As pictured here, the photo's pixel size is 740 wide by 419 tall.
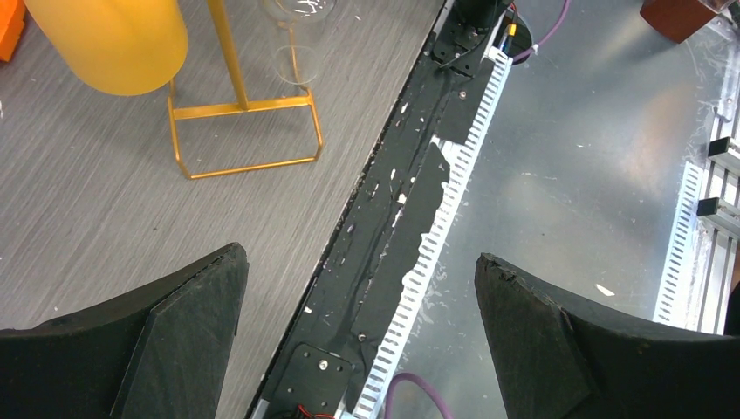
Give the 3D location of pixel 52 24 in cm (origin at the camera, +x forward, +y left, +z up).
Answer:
(20.5, 17.4, 10.2)

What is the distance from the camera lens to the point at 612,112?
23.23 inches

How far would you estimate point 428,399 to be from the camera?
0.442 m

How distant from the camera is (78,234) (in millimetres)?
389

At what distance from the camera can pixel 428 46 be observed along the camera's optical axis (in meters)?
0.533

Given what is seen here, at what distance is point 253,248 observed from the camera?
1.406ft

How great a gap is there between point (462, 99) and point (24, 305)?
0.556m

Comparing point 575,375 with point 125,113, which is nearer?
point 575,375

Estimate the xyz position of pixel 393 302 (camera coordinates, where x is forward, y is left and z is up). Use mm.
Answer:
(453, -28, -110)

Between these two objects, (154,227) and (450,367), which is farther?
(450,367)

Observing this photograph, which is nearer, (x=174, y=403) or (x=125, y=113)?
(x=174, y=403)

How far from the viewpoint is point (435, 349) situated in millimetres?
455

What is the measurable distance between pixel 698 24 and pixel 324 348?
2.532ft

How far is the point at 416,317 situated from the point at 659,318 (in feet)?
1.230

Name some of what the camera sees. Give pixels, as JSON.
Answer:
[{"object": "yellow glass", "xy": [113, 39]}]

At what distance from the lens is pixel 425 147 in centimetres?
50.2

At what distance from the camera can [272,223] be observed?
43.9cm

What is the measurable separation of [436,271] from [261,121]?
28.4 centimetres
